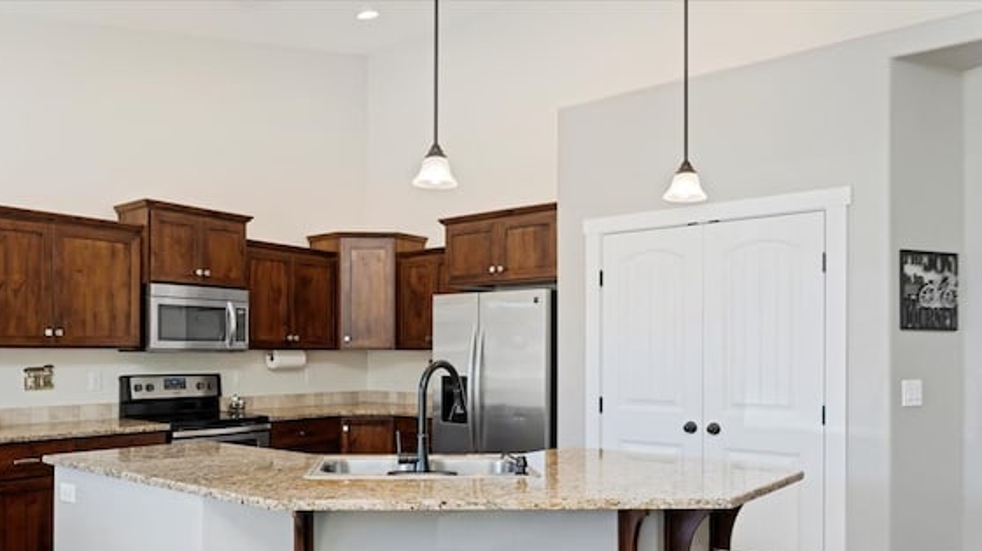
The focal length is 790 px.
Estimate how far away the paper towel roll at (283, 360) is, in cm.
622.7
